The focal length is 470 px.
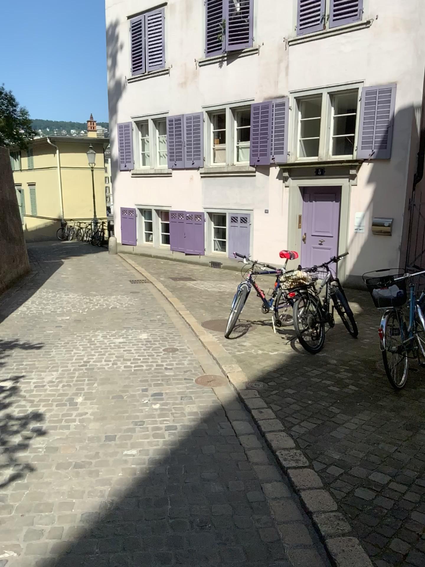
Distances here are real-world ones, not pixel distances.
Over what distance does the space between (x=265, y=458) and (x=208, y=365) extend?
67.3 inches

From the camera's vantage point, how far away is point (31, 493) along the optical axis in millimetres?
2514

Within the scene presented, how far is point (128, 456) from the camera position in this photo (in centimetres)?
293

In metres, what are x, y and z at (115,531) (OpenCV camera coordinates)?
(-0.46, 1.18, 2.23)

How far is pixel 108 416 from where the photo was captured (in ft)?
11.4

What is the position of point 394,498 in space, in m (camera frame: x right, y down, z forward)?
(0.95, 1.14, 2.49)

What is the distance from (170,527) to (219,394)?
166 centimetres

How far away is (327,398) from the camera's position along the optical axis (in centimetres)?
382

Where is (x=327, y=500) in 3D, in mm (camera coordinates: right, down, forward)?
(590, 1130, 2447)

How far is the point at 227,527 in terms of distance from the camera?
229 centimetres

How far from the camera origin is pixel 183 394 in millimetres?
3906

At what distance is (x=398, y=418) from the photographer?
3.47 metres

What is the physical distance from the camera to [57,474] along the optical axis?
2707 millimetres

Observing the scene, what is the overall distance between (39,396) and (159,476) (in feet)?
5.09

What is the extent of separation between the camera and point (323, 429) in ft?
10.7
